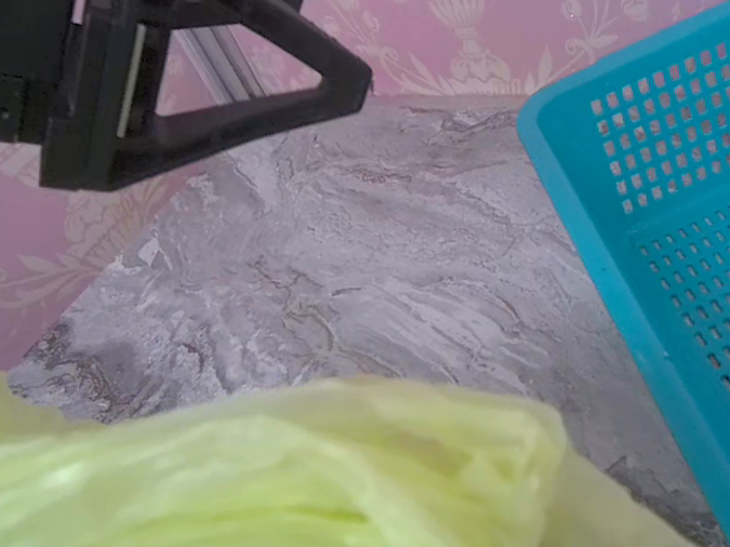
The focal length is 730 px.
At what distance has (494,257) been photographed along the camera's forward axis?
50.6cm

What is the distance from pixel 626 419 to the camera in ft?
1.253

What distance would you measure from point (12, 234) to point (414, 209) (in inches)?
15.08

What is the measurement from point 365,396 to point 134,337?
557 millimetres

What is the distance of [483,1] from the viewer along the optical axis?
60.2 cm

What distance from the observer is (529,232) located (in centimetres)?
50.6

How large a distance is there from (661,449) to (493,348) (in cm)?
12.2

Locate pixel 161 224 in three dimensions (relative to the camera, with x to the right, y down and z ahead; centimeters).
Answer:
(-18.4, -4.8, 73.1)

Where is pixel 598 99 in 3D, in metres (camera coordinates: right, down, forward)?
(0.144, -0.100, 0.422)

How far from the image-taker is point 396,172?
2.048 feet

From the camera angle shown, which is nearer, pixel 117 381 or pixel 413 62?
pixel 117 381

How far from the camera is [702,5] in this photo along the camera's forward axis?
0.491m

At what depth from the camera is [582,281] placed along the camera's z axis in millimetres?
455

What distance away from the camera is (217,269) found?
64.0 cm

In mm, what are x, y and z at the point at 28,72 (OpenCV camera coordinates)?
(-82, -48, 196)

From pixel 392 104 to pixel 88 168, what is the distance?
53.2cm

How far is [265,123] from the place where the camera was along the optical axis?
0.226 m

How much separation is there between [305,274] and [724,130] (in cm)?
32.4

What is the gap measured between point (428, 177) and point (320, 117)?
1.242 ft
